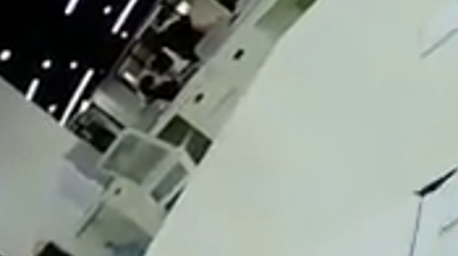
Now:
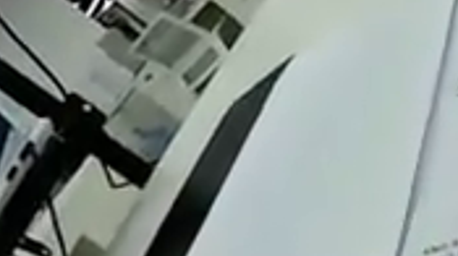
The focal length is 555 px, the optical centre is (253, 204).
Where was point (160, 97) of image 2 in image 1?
[130, 212]
